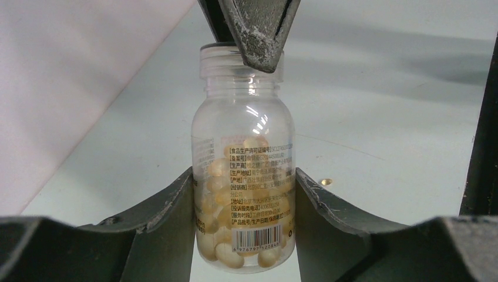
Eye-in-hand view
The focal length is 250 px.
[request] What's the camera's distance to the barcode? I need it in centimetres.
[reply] Around 10.9 cm.
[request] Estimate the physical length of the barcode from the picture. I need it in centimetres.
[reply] Around 2.2 cm.
